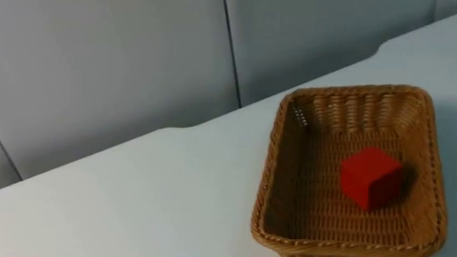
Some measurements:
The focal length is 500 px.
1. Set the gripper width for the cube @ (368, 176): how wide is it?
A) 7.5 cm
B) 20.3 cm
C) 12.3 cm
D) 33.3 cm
A) 7.5 cm
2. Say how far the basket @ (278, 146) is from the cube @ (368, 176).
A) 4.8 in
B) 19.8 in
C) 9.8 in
A) 4.8 in
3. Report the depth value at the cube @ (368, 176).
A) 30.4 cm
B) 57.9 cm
B) 57.9 cm
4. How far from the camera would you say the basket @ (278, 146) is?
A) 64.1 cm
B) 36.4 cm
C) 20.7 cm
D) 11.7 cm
A) 64.1 cm
